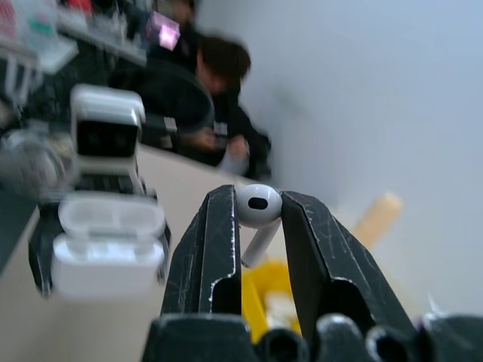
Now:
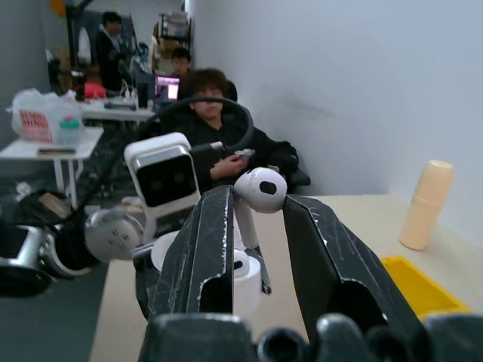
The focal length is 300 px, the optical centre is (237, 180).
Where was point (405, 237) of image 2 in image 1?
hidden
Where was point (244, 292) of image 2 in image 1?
hidden
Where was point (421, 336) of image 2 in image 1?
on the gripper
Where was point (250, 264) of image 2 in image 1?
hidden
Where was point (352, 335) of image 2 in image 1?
on the gripper
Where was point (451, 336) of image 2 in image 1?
on the gripper
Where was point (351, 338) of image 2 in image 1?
on the gripper
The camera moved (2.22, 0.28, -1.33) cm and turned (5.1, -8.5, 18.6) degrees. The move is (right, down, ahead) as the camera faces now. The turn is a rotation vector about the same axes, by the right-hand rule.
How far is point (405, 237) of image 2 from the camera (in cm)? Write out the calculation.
Match in image 1: hidden, so can't triangulate
Estimated depth ≈ 60.9 cm
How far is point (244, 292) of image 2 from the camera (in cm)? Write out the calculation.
Match in image 1: hidden, so can't triangulate
Estimated depth ≈ 14.5 cm
